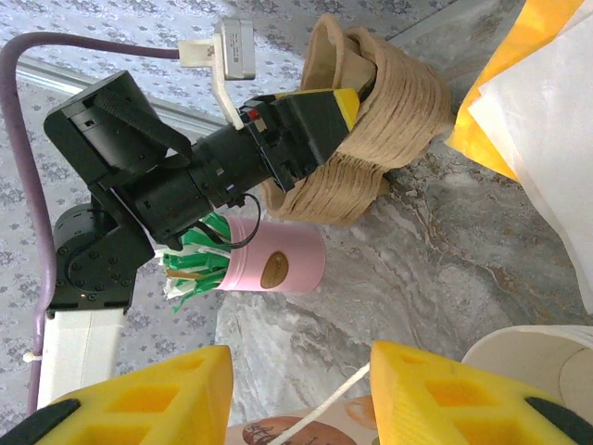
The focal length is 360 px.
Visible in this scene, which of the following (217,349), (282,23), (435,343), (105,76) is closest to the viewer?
(217,349)

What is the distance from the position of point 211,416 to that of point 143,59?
27.89 inches

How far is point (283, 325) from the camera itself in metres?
0.61

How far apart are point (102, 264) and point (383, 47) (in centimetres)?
29.3

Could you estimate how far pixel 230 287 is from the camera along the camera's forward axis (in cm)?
49.1

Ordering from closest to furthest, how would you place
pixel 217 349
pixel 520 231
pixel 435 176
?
pixel 217 349 < pixel 520 231 < pixel 435 176

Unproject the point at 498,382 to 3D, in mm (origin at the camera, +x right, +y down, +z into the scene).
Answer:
(38, 30, 68)

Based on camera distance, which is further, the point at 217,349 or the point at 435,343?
the point at 435,343

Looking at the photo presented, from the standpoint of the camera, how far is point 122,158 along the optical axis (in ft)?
0.84

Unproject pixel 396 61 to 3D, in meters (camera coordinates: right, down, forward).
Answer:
(0.088, -0.145, 0.323)

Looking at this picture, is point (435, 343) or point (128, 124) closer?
point (128, 124)

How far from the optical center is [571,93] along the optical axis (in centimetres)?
25.9

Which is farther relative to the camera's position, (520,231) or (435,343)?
(435,343)

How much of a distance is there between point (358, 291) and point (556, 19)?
34.6 cm

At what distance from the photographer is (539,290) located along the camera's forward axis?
1.019 ft

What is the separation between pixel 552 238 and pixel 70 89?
835 mm

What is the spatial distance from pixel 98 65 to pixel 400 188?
0.61 meters

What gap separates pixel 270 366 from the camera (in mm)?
630

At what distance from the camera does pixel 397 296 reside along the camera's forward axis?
0.43 meters

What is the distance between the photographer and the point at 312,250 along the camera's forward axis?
21.14 inches

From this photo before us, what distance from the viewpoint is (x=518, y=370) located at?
8.53 inches

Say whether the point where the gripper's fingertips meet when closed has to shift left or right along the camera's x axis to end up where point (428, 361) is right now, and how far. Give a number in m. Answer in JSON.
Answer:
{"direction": "right", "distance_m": 0.027}

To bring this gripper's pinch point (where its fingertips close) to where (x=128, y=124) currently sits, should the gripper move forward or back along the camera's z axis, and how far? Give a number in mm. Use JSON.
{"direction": "forward", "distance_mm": 153}

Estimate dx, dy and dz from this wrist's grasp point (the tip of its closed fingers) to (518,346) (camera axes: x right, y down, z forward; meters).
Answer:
(0.121, 0.033, 0.104)

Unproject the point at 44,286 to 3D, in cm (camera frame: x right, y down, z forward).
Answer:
(-17.7, 4.5, 25.1)

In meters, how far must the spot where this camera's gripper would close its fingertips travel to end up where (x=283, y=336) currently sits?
0.54

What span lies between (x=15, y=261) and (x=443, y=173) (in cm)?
74.7
